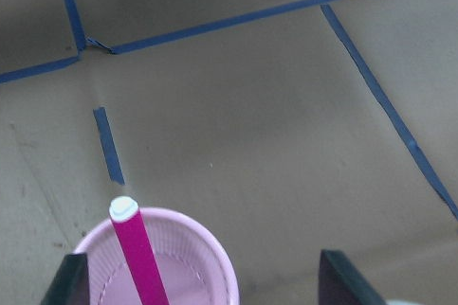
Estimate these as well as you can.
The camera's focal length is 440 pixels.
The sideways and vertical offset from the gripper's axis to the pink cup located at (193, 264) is 0.1 in right and 1.9 in down.
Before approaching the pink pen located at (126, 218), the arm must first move 1.3 in left and 0.0 in up.
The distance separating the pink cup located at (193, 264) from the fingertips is 4.7 in.
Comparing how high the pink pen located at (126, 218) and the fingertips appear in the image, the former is higher.
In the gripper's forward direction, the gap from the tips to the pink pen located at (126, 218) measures 2.2 in.
